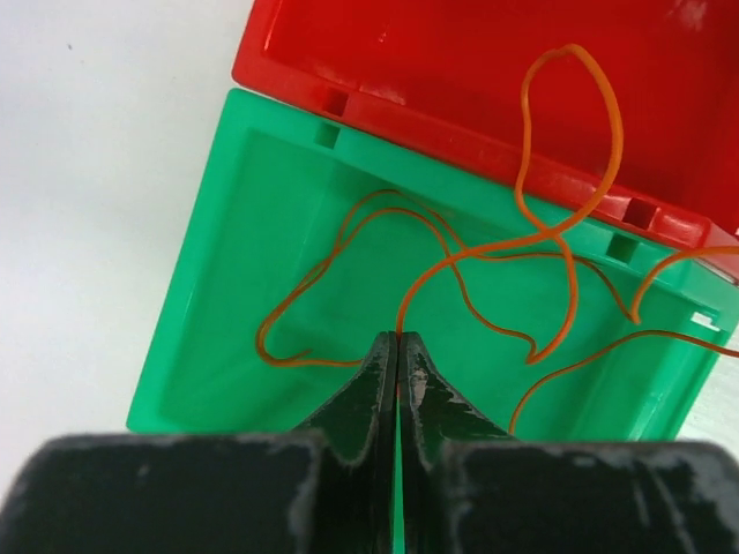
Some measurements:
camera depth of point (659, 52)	19 cm
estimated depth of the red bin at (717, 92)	18 cm
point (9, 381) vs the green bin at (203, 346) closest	the green bin at (203, 346)
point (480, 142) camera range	13 cm
